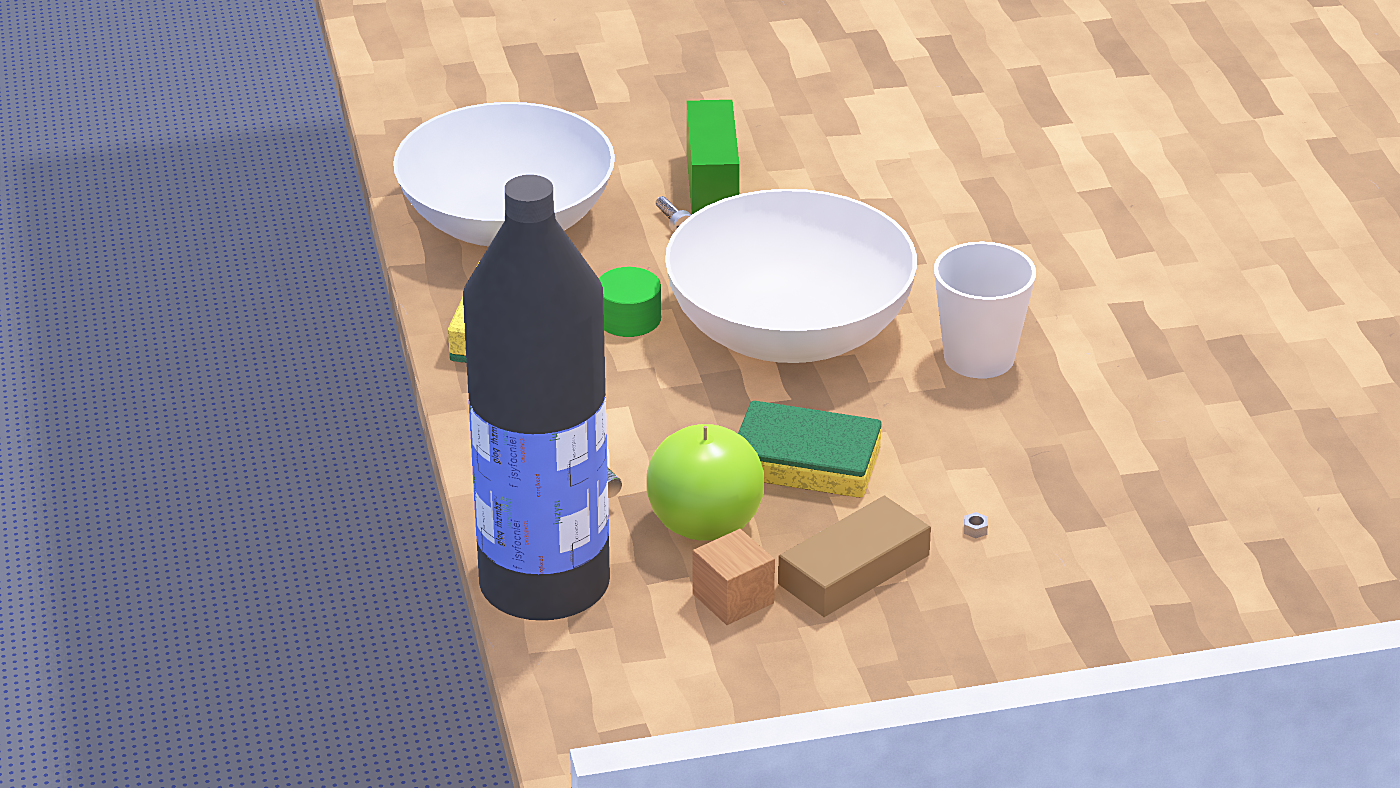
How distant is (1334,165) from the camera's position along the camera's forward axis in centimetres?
247.7

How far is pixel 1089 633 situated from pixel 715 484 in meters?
0.265

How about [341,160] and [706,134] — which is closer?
[706,134]

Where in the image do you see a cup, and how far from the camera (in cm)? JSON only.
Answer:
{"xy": [982, 305], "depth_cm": 219.5}

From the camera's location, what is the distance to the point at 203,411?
3.369 meters

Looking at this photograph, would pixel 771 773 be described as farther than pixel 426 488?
No

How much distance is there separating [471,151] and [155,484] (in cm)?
95.3

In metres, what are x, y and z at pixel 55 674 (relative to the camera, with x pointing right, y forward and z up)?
(-0.633, 3.026, -0.276)

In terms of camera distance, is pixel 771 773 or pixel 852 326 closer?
pixel 771 773

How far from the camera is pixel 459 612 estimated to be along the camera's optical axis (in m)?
3.101

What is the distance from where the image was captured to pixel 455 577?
3144 millimetres

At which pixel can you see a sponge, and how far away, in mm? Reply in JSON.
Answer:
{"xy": [813, 447], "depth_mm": 2139}

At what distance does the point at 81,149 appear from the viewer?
379.8 cm

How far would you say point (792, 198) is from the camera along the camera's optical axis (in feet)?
7.666

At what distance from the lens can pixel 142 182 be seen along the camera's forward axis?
3.738m

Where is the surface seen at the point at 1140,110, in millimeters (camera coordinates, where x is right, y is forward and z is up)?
(364, 2544, 234)

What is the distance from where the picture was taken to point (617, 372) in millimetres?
2253

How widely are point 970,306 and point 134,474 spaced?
1.351 metres

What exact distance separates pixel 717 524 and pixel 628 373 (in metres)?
0.225
